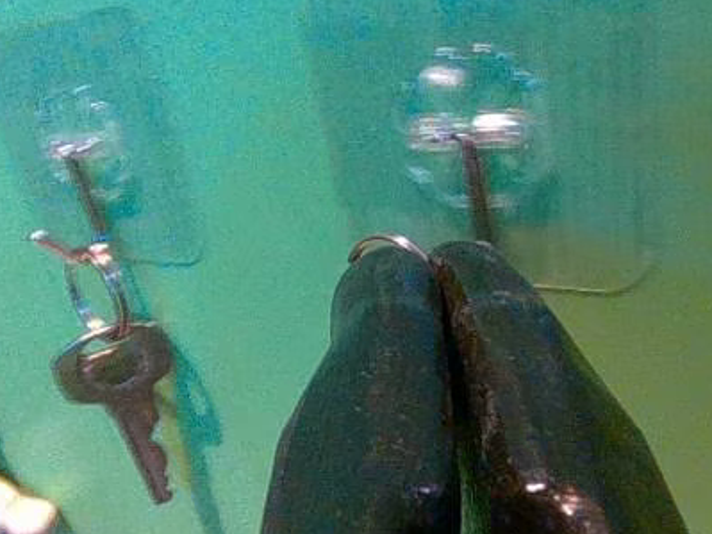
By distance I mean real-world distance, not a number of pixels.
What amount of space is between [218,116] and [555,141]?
0.063m

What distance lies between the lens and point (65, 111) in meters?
0.154

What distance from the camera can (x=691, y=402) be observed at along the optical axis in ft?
0.379

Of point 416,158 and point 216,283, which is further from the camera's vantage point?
point 216,283

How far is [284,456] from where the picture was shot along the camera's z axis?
0.068 metres

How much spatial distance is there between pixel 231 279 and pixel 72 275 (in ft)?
0.158

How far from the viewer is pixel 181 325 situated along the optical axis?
0.550 feet

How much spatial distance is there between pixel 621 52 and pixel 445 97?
0.027 meters

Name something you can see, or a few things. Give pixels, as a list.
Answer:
- key ring (388, 247)
- clear adhesive hook (471, 150)

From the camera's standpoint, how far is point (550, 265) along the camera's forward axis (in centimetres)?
11.6

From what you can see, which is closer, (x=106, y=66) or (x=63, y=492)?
(x=106, y=66)

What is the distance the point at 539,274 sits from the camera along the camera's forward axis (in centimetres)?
11.8

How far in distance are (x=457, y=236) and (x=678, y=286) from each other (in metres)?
0.035

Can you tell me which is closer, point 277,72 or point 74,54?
point 277,72

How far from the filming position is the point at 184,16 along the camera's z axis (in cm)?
12.8

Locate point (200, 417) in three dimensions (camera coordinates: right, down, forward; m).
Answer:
(-0.038, 0.037, 0.180)

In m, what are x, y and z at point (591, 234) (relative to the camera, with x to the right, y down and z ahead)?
(0.037, -0.005, 0.111)

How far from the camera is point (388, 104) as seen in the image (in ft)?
0.382
